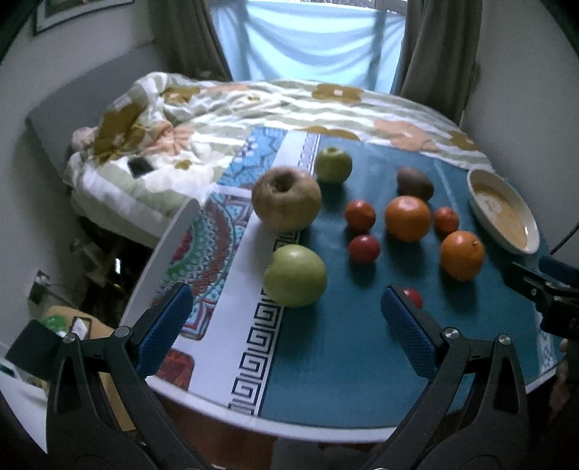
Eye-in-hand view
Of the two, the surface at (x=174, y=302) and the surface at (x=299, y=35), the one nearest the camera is the surface at (x=174, y=302).
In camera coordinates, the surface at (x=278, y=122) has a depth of 82.0 cm.
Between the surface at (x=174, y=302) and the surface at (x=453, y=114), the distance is 174.4 cm.
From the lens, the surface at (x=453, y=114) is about 108.9 cm away.
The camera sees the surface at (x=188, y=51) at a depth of 113.7 cm.
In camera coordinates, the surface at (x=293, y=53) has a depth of 120.8 cm.
